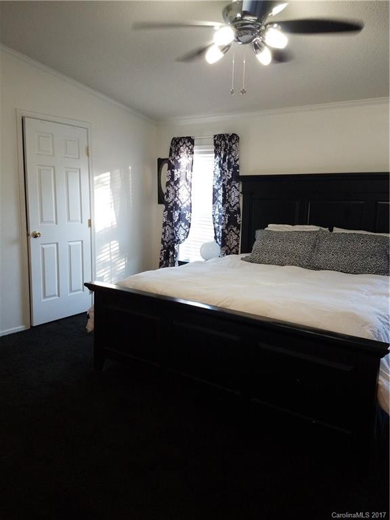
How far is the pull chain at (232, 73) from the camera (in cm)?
230.8
